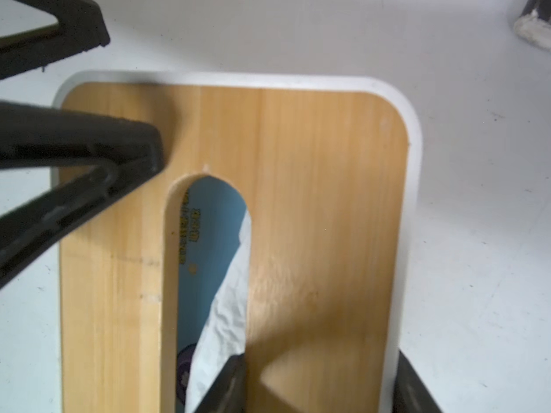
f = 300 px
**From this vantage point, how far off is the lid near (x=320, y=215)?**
8.1 cm

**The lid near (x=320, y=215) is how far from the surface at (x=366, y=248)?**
1.5 cm

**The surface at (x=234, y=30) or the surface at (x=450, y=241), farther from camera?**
the surface at (x=234, y=30)

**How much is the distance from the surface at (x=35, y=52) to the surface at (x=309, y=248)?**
13.0 cm

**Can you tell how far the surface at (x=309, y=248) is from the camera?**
8.2 cm

